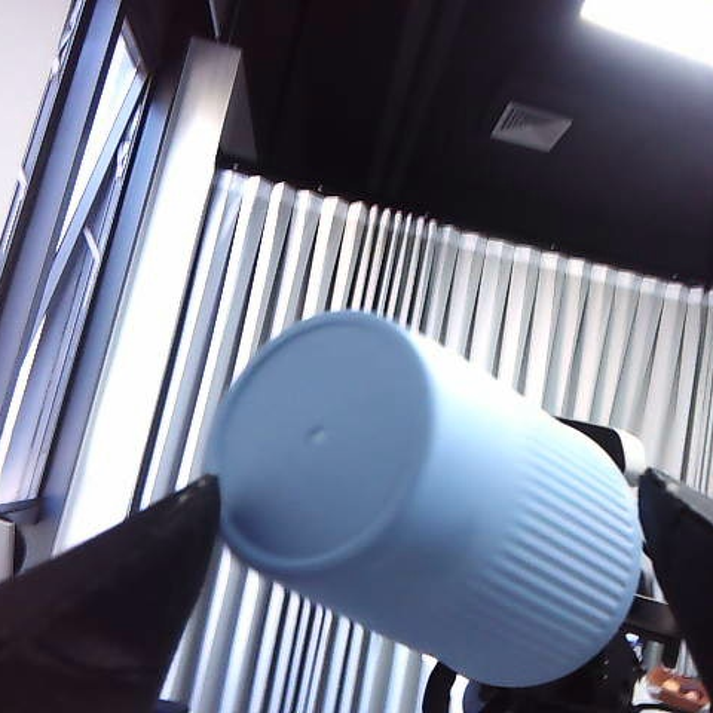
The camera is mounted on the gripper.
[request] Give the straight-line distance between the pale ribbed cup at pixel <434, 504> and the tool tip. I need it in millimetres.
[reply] 15 mm, roughly.
